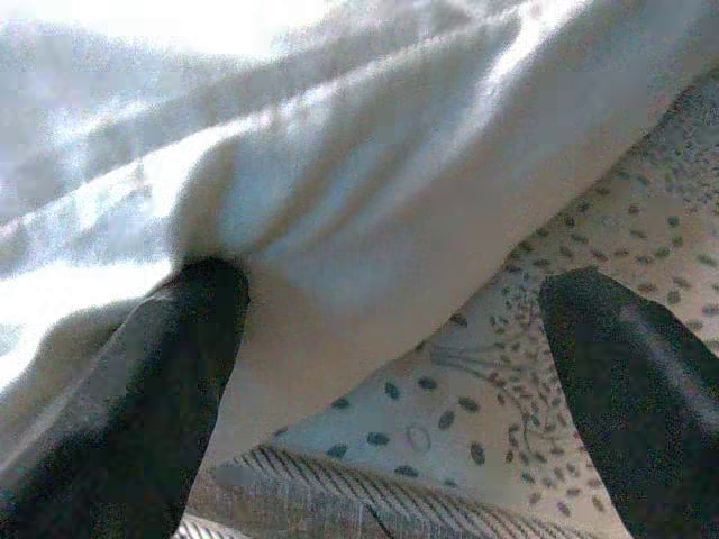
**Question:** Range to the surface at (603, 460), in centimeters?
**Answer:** Looks like 7.8 centimeters.

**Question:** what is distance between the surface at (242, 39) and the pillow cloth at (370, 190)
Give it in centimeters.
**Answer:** roughly 3.5 centimeters

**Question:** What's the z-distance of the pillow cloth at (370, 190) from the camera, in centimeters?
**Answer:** Depth: 9.0 centimeters.

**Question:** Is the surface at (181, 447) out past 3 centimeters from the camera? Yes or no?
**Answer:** Yes.

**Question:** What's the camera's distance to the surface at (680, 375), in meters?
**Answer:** Its depth is about 0.062 meters.

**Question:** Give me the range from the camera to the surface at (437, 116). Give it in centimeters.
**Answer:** Estimated at 9.1 centimeters.

